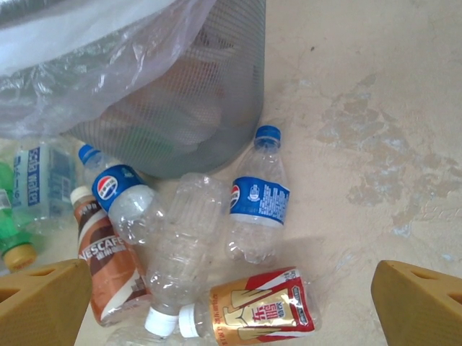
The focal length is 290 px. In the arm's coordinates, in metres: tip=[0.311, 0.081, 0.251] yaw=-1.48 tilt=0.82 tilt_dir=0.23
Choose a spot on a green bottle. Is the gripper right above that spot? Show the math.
Green bottle: at (16, 249)
Going straight down, the gripper lands at: (264, 272)
Error right in the image ≈ -0.287 m
Error up in the image ≈ 0.026 m
Image right, in the arm's axes = (cos(yaw), sin(yaw)) = (cos(-1.48), sin(-1.48)) = (0.091, -0.996)
Image up, in the arm's axes = (-sin(yaw), cos(yaw)) = (0.996, 0.091)
Move = error right × image right + error up × image up = -0.287 × (0.091, -0.996) + 0.026 × (0.996, 0.091) = (0.000, 0.288) m
New position = tip + move = (0.311, 0.081) + (0.000, 0.288) = (0.311, 0.369) m
Length of the move = √(0.000² + 0.288²) = 0.288 m
Lined up (within 0.02 m)? 0.288 ≥ 0.02, so no
